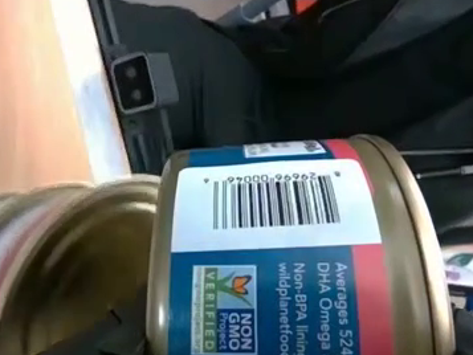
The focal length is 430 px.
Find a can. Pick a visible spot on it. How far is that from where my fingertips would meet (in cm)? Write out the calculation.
Where the fingertips would meet: pixel (265, 276), depth ≈ 11.0 cm
Can: pixel (302, 330), depth ≈ 6.4 cm
Forward = object depth - fingertip depth = 6.4 - 11.0 = -4.6 cm
Right of the fingertips ≈ 0.1 cm
Down from the fingertips ≈ 0.0 cm
Total distance = √(forward² + right² + down²) = √((-4.6)² + 0.1² + 0.0²) = 4.6 cm
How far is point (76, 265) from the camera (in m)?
0.130
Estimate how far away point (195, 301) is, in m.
0.067
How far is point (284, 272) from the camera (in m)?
0.067
